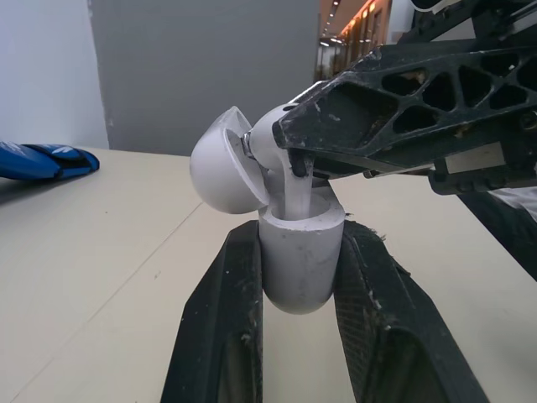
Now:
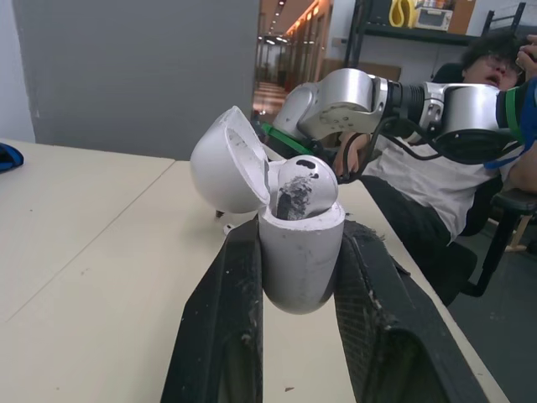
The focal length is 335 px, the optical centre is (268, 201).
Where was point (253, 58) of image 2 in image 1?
[311, 56]
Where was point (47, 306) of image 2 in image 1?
[120, 301]
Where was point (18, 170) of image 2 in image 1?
[94, 174]
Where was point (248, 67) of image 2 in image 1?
[306, 66]
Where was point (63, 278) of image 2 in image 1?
[134, 274]
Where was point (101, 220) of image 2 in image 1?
[167, 220]
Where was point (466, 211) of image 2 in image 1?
out of view
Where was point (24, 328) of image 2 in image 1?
[101, 320]
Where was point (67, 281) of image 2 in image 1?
[137, 277]
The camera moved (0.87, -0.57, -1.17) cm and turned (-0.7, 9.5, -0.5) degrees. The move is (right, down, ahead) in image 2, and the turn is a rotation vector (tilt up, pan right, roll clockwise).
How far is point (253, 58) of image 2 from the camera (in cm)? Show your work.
In image 1: (311, 56)
Lens distortion: small
With the camera's turn undone = (311, 56) rotated by (0.7, -9.5, 0.5) degrees = (257, 52)
Disparity in y = 52 − 58 = -6 px, too small to triangulate
Depth by eye ≈ 70.2 cm
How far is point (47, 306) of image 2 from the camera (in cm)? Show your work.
In image 1: (120, 301)
Lens distortion: small
With the camera's turn undone = (120, 301) rotated by (0.7, -9.5, 0.5) degrees = (47, 304)
Disparity in y = 304 − 306 = -2 px, too small to triangulate
Depth by eye ≈ 26.0 cm
